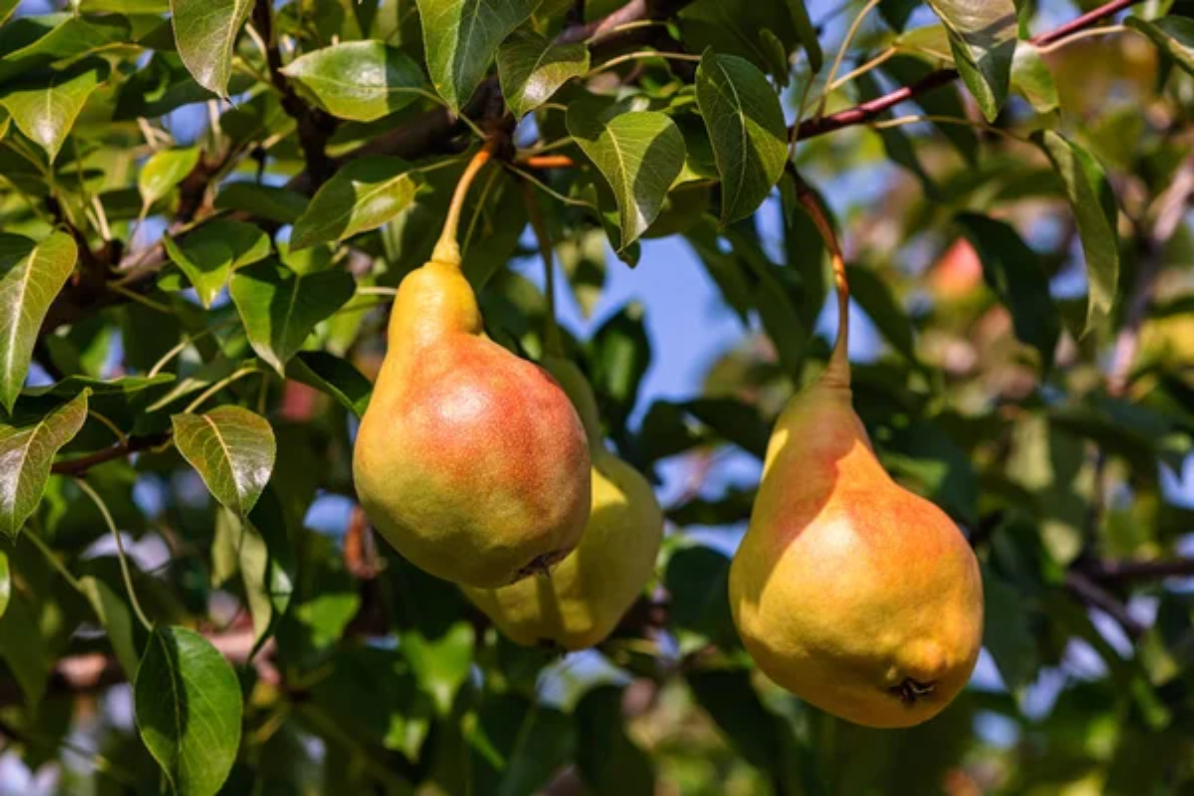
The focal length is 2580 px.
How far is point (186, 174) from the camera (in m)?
0.84
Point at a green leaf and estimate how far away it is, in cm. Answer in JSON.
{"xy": [1089, 219], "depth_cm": 78.8}
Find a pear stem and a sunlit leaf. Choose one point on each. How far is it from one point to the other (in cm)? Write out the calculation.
Pear stem: at (838, 281), depth ≈ 76.4 cm
Sunlit leaf: at (741, 130), depth ≈ 70.3 cm
Difference in the image plane ≈ 5.0 cm
Depth difference = 76.4 − 70.3 = 6.1 cm
Total distance = √(difference in the image plane² + depth difference²) = √(5.0² + 6.1²) = 7.9 cm
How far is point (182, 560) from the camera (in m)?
1.05
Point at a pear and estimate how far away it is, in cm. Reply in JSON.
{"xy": [850, 570], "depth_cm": 67.7}
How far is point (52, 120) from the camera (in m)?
0.76
